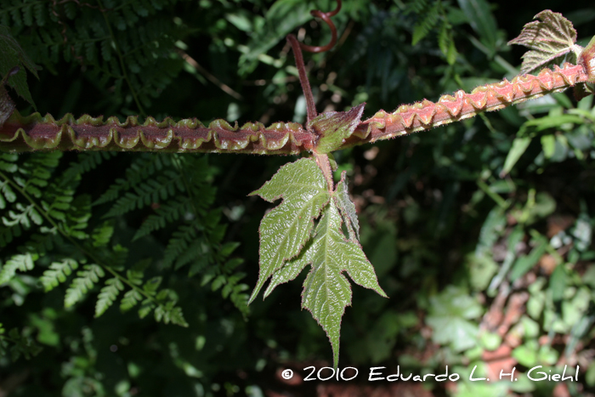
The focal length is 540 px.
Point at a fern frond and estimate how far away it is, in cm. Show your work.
Location: (148, 193)
Edges: (104, 215), (181, 178)
Size in pixels = √((181 - 104)² + (215 - 178)²) = 85 px
True size ≈ 3.5 cm
Depth = focal length × true size / size in pixels = 540 × 3.5 / 85 = 22.2 cm
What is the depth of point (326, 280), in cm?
15.7
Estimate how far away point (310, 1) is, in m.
0.276
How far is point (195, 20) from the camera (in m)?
0.291
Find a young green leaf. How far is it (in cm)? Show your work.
Location: (330, 275)
Edges: (333, 200), (335, 366)
Size in pixels = √((335 - 333)² + (366 - 200)²) = 166 px
True size ≈ 4.8 cm
Depth = focal length × true size / size in pixels = 540 × 4.8 / 166 = 15.6 cm
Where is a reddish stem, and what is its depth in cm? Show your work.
Location: (303, 78)
Edges: (292, 35), (313, 119)
Size in pixels = √((313 - 292)² + (119 - 35)²) = 87 px
True size ≈ 2.8 cm
Depth = focal length × true size / size in pixels = 540 × 2.8 / 87 = 17.4 cm
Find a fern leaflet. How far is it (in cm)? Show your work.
Location: (82, 284)
Edges: (65, 306), (99, 266)
Size in pixels = √((99 - 65)² + (306 - 266)²) = 52 px
True size ≈ 2.2 cm
Depth = focal length × true size / size in pixels = 540 × 2.2 / 52 = 22.8 cm
